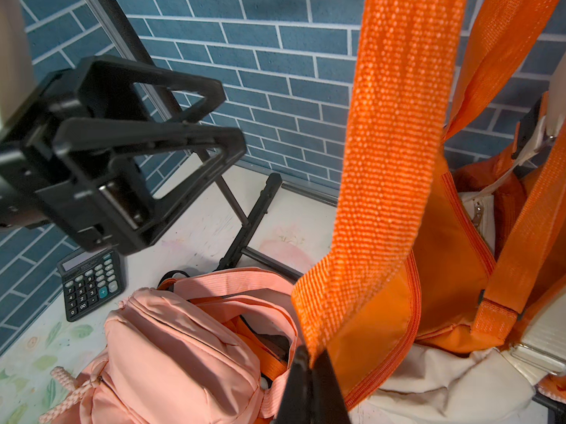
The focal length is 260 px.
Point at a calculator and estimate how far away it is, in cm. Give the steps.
Location: (93, 281)
Endpoints: (63, 288), (123, 277)
Size in the image = sqrt((123 - 63)^2 + (288 - 277)^2) = 61 px
Real size ≈ 13.3 cm
Depth = focal length * real size / size in the image = 260 * 13.3 / 61 = 56.7 cm
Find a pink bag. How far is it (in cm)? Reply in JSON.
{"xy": [175, 374], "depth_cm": 32.4}
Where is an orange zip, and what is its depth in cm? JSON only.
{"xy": [478, 245], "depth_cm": 35.5}
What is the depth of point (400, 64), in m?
0.065
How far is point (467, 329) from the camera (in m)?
0.263
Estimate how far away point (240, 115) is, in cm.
62.2
